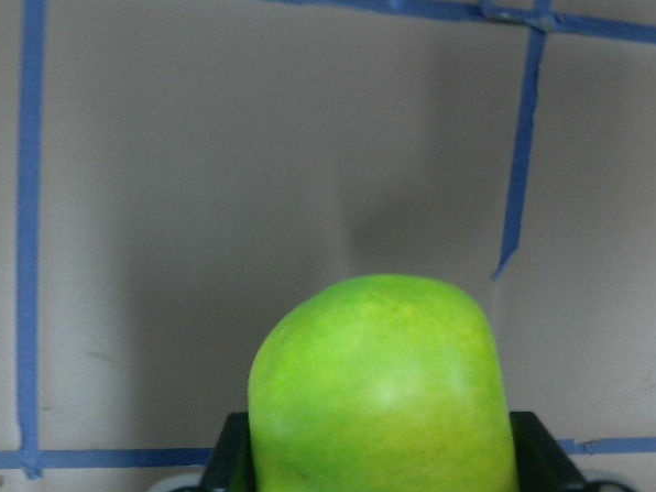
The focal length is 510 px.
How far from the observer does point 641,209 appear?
0.928ft

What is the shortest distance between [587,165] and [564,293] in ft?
0.235

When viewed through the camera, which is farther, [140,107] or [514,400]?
[514,400]

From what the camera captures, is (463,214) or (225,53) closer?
(225,53)

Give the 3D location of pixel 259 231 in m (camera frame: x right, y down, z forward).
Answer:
(-0.035, -0.007, 0.261)

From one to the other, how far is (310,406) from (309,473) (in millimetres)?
19

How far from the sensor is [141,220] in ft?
0.833

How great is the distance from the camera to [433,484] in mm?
144

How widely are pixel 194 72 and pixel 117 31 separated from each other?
3.9 centimetres

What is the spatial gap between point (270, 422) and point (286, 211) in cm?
13.0

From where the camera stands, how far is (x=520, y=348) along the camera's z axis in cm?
28.5

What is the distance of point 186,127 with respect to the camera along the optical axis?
25.1 centimetres

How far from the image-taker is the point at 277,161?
258 mm

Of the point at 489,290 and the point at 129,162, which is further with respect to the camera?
the point at 489,290

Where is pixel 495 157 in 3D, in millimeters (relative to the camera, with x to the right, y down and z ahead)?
(89, -47, 270)

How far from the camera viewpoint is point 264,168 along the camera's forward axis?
0.844 ft

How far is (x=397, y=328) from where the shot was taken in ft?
0.510

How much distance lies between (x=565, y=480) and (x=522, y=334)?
0.593 ft

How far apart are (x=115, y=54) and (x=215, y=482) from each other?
0.205 meters

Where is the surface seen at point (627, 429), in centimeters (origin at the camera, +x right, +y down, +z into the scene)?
(17.9, 11.0, 29.9)

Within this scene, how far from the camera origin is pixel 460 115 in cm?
26.5
